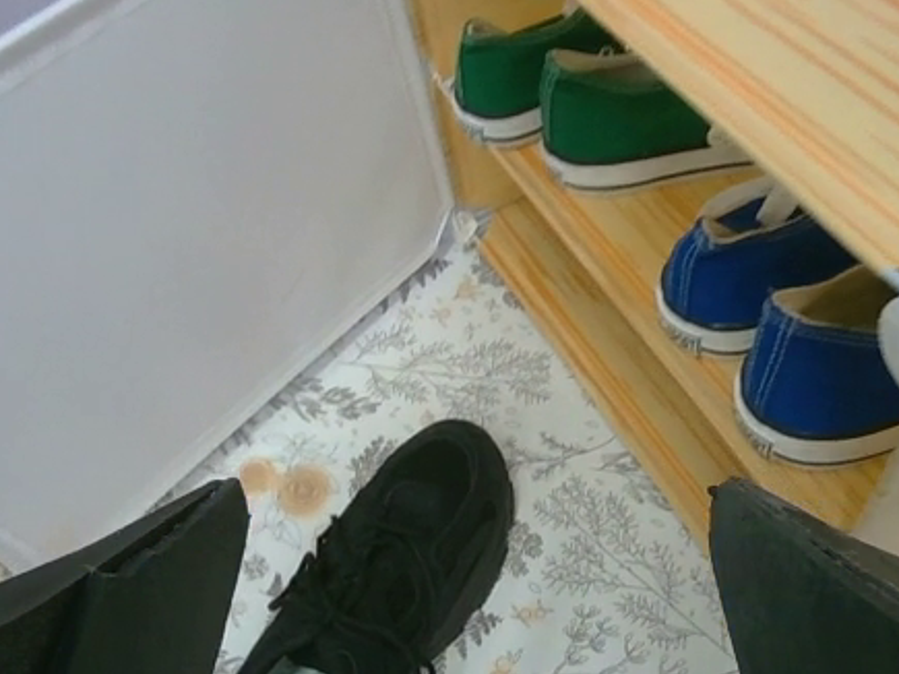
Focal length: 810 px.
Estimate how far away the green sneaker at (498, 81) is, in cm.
46.3
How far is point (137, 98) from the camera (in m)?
0.41
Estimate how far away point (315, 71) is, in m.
0.47
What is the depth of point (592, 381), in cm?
56.6
